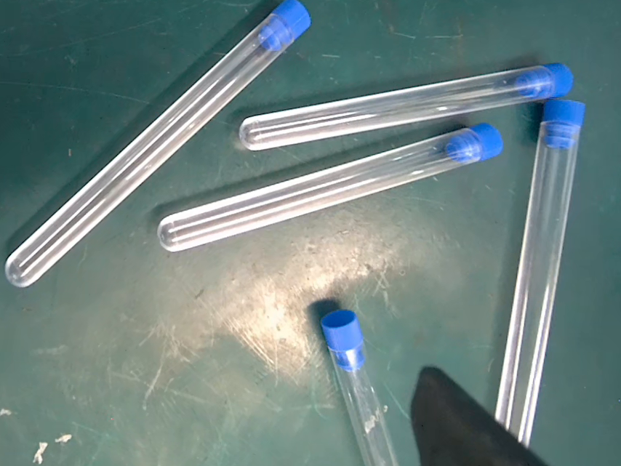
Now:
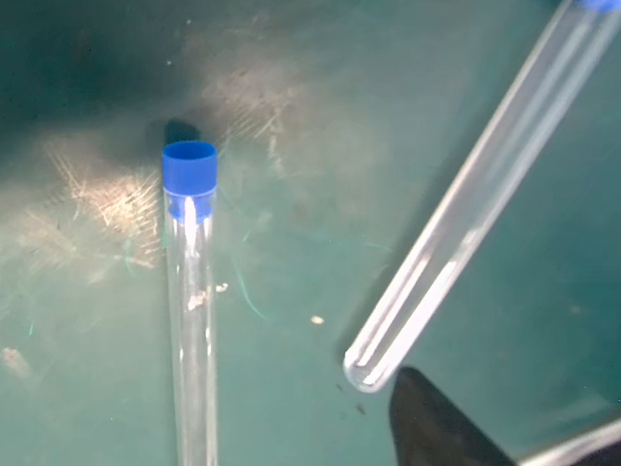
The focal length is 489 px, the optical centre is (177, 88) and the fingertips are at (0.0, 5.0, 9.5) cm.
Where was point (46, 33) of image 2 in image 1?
[235, 273]
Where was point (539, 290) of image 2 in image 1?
[618, 345]
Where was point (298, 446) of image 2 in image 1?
out of view
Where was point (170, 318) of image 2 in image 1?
[358, 443]
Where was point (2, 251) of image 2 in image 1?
[236, 423]
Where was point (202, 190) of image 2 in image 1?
[355, 344]
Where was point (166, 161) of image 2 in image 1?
[325, 330]
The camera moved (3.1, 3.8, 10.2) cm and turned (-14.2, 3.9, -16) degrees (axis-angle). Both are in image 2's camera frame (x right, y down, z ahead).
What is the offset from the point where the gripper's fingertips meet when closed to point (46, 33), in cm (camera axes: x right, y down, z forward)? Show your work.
In image 1: (235, 273)
Lens distortion: small
Corrected for the turn = (235, 273) rotated by (14.2, -3.9, 16) degrees = (166, 149)
Disparity in x = 166 - 46 = 120 px
Pixels from centre = 166 - 177 = -11 px
Depth = (focal length * move right - pixels from centre * move ahead) / disparity = (489 * 3.1 - (-11) * 10.2) / 120 = (1515.9 - (-112.2)) / 120 = 1628.1 / 120 = 13.6 cm
Right of the camera = (x - centre x) * depth / focal length = (46 - 177) * 13.6 / 489 = -3.6 cm
Down from the camera = (y - centre y) * depth / focal length = (33 - 88) * 13.6 / 489 = -1.5 cm
From the fingertips = (right, down, depth) - fingertips = (-3.6, -1.5, 13.6) - (0.0, 5.0, 9.5) = (-3.6, -6.5, 4.1) cm
Would closing now pinch that exact spot? no
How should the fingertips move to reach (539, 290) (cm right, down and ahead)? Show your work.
In image 1: (618, 345)
Lens distortion: small, but non-square pixels can throw off triangulation
Depth by eye ~ 18.9 cm
Right of the camera ~ 14.1 cm
Down from the camera ~ 7.3 cm
From the fingertips = (right, down, depth) - fingertips = (14.1, 7.3, 18.9) - (0.0, 5.0, 9.5) = (14.1, 2.3, 9.4) cm
Would closing now pinch that exact spot? no
